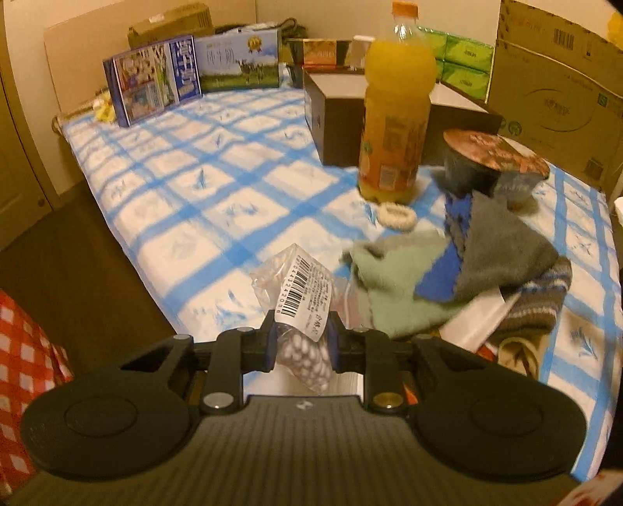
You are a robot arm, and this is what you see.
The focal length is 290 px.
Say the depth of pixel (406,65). Somewhere near 26.3 cm.
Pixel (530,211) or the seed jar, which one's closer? I don't see a seed jar.
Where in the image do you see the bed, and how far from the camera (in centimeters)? (218,187), 42.2 cm
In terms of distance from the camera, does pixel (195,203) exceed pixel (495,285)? Yes
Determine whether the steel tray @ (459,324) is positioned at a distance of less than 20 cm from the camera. I don't see the steel tray anywhere in the frame.
